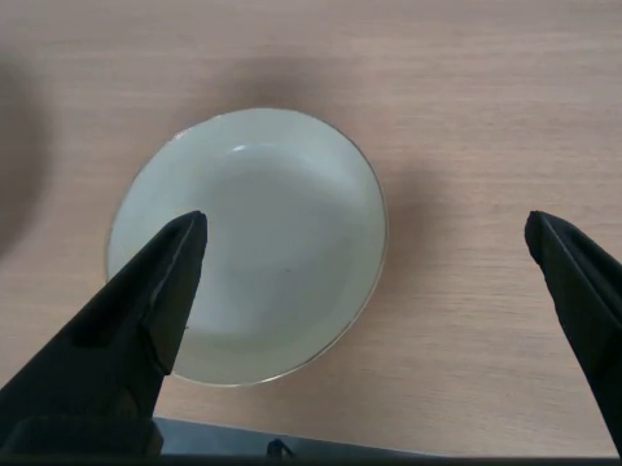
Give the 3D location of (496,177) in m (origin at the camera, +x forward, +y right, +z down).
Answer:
(0.211, 0.095, -0.028)

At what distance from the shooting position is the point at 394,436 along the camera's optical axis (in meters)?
0.18

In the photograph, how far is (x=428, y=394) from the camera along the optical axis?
18.5 cm

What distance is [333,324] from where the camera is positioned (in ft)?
0.67

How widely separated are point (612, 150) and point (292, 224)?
16.7 centimetres

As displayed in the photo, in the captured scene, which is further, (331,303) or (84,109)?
(84,109)

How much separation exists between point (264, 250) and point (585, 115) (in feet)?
0.60

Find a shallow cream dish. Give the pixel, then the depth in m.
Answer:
[249, 246], 0.230 m

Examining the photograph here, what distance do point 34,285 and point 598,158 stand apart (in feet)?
1.04

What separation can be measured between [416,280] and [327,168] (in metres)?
0.08

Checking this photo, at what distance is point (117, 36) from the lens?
31.4cm

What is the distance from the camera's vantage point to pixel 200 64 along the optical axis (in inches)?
11.23

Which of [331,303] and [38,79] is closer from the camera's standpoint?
[331,303]

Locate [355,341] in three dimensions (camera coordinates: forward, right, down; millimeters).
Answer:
(200, 21, 51)

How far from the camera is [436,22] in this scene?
253mm

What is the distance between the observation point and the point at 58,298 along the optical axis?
0.25 metres

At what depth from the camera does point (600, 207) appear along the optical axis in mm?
194
